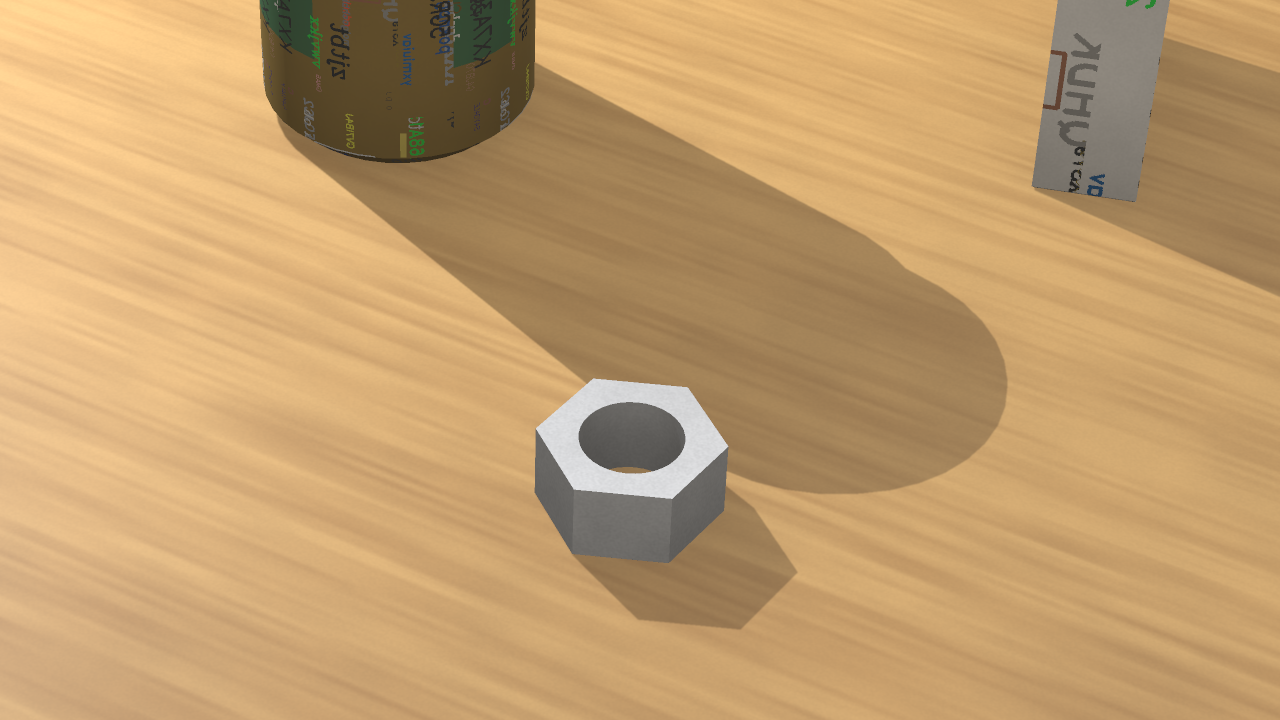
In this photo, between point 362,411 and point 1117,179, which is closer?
point 362,411

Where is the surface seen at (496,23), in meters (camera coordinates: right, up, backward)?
(-0.037, 0.086, -0.831)

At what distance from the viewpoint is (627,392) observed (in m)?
0.756

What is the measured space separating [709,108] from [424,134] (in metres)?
0.083

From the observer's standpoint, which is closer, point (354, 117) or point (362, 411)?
point (362, 411)

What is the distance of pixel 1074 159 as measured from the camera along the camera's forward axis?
0.845 m

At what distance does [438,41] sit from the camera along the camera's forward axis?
82.3 centimetres

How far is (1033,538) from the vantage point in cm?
75.2

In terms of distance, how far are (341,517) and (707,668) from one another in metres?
0.095

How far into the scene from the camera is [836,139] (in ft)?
2.846

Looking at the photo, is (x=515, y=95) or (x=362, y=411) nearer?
(x=362, y=411)

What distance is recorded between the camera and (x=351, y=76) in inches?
32.65

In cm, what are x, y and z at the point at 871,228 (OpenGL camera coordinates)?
(6.0, 3.4, -83.9)

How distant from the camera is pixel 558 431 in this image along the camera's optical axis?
2.442 ft

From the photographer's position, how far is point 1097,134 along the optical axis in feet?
2.751

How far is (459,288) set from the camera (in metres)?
0.815

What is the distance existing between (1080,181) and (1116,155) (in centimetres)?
1.3

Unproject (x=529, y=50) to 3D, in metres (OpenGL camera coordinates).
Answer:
(-0.029, 0.081, -0.855)

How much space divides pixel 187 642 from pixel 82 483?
5.9cm

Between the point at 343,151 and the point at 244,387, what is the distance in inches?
3.51

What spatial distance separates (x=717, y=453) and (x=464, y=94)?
5.77 inches
